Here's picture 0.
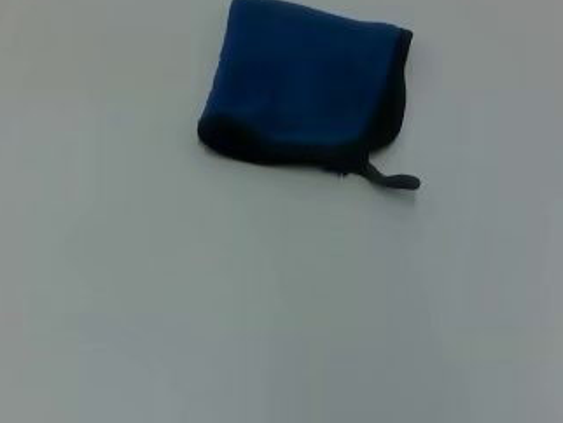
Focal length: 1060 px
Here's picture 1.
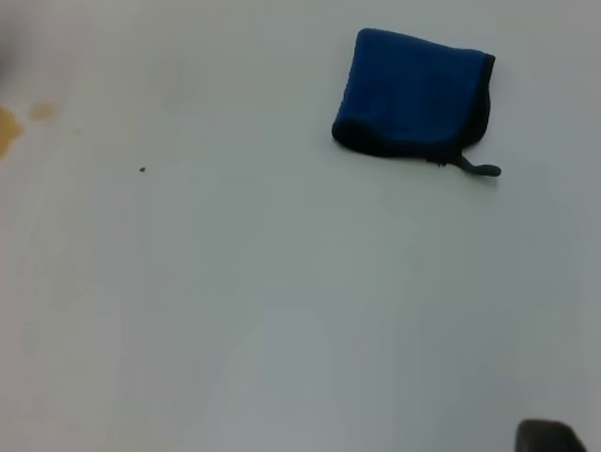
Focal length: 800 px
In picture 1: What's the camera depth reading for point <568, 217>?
560mm
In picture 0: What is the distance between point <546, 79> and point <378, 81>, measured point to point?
104mm
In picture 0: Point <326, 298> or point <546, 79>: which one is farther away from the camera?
Point <546, 79>
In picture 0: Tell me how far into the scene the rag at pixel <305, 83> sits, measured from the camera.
624mm
